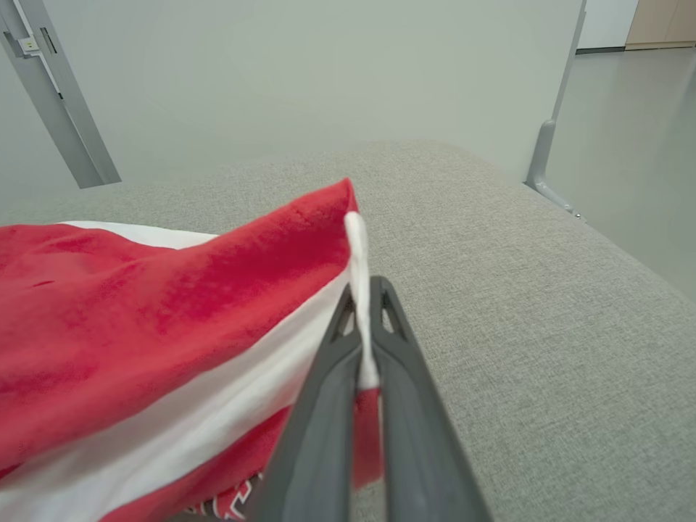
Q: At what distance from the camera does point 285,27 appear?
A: 592 millimeters
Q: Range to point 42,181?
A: 631 millimeters
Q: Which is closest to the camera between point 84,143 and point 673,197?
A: point 84,143
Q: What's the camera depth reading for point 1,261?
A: 215 millimeters
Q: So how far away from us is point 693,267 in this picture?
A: 819 millimeters
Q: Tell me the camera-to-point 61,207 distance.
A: 336 millimeters
